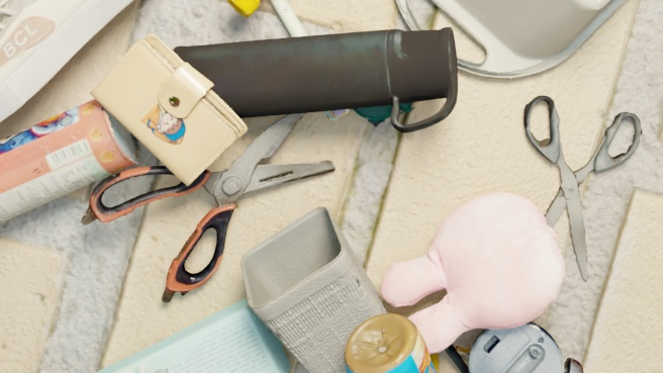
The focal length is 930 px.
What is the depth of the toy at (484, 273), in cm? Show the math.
Edges: (419, 332), (546, 219)
True size across the line of sight: about 14.8 cm
Size in the image = sqrt((546 - 419)^2 + (332 - 219)^2) = 170 px
Distance = focal length * true size / size in the image = 930 * 14.8 / 170 = 81.0 cm
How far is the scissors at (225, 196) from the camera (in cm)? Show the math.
Edges: (164, 301), (324, 161)
True size across the line of sight: about 18.9 cm
Size in the image = sqrt((324 - 164)^2 + (301 - 161)^2) = 213 px
Distance = focal length * true size / size in the image = 930 * 18.9 / 213 = 82.5 cm
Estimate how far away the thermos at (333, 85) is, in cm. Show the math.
Edges: (175, 51), (455, 44)
True size across the line of sight: about 23.8 cm
Size in the image = sqrt((455 - 175)^2 + (51 - 44)^2) = 280 px
Distance = focal length * true size / size in the image = 930 * 23.8 / 280 = 79.0 cm
